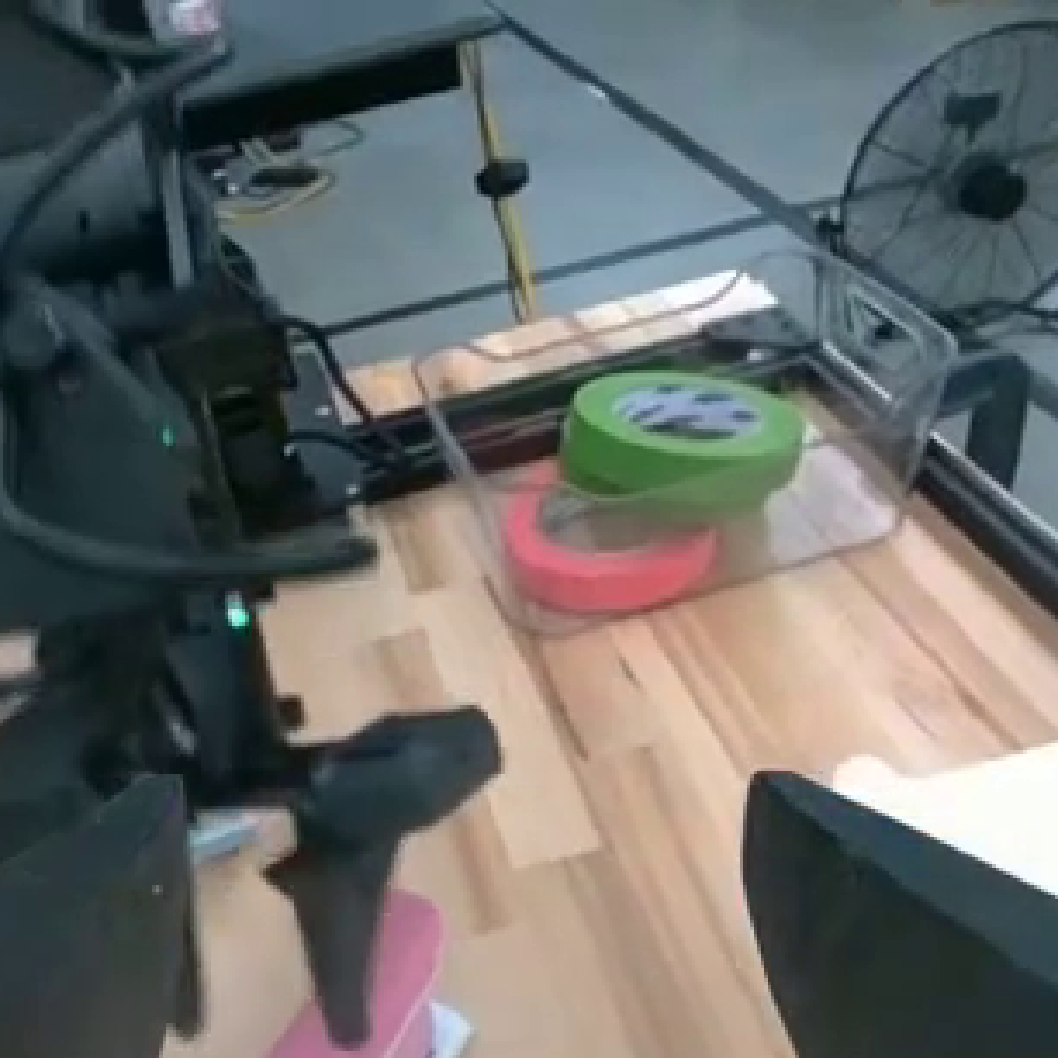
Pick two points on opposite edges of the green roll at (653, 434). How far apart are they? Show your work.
Real size ≈ 12.0 cm
Edge pixels: (568, 415), (796, 468)
Size in the image = sqrt((796 - 568)^2 + (468 - 415)^2) = 234 px
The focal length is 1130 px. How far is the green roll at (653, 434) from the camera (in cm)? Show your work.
Distance from the camera = focal length * real size / size in the image = 1130 * 12.0 / 234 = 57.9 cm
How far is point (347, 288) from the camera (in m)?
2.957
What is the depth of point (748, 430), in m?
0.587
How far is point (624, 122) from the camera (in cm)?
361.3
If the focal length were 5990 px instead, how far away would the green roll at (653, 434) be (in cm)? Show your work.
Distance from the camera = focal length * real size / size in the image = 5990 * 12.0 / 234 = 307.2 cm
